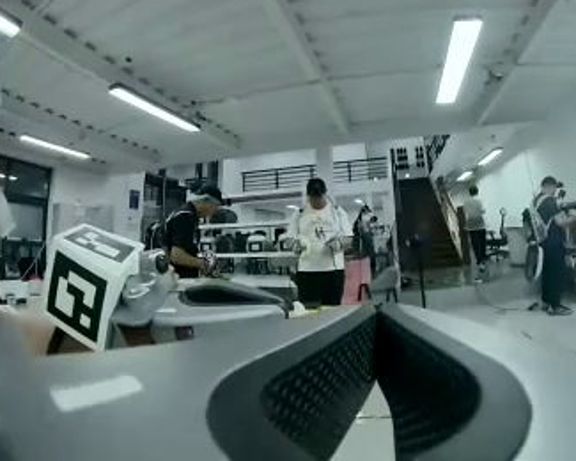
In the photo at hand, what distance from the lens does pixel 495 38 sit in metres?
1.449

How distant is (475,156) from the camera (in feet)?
11.510

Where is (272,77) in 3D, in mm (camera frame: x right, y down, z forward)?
(-248, -1585, 2604)

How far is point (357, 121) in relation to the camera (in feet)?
12.070

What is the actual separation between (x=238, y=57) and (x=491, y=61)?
256.3 centimetres

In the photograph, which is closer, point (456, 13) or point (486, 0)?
point (486, 0)

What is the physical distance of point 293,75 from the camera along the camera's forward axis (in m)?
2.534

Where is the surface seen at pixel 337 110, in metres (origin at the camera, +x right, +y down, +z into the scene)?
(0.561, -1.480, 3.080)

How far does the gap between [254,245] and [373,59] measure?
2868 mm

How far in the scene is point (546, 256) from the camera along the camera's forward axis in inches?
81.08

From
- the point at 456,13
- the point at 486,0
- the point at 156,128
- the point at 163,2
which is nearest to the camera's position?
the point at 486,0

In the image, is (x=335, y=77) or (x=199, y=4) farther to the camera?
(x=335, y=77)

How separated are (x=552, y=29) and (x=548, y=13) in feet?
1.821

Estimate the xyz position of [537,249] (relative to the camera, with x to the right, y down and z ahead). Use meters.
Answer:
(2.673, 0.358, 2.141)

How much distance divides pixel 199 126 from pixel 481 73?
3.393m

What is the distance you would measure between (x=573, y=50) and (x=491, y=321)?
3208mm

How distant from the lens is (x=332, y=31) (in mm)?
1802

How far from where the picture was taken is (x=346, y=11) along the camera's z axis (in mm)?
1559

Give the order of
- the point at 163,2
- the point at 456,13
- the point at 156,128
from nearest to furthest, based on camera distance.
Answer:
the point at 456,13, the point at 163,2, the point at 156,128

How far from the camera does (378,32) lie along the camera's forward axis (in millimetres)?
1737

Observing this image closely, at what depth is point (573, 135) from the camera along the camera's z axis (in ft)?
6.521

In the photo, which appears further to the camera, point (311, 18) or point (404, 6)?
point (311, 18)

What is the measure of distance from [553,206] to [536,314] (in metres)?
1.315
